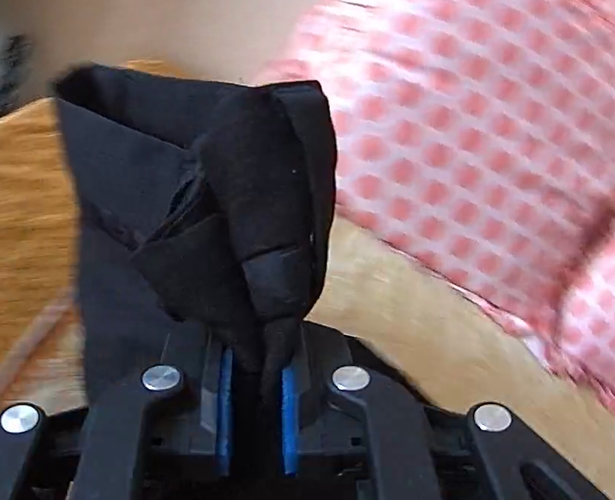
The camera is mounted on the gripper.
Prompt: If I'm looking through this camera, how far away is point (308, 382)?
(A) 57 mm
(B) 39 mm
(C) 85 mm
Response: C

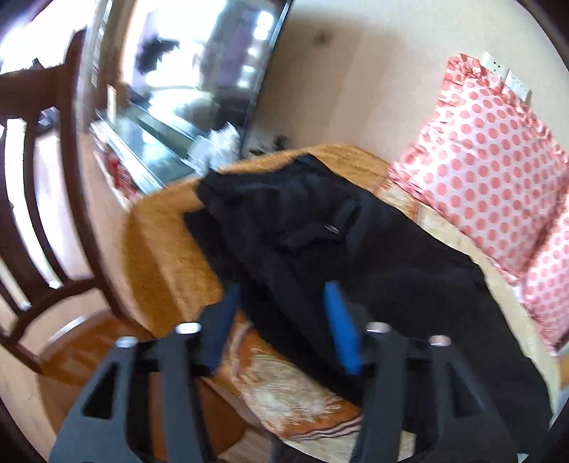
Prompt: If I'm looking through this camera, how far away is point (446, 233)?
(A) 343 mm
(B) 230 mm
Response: A

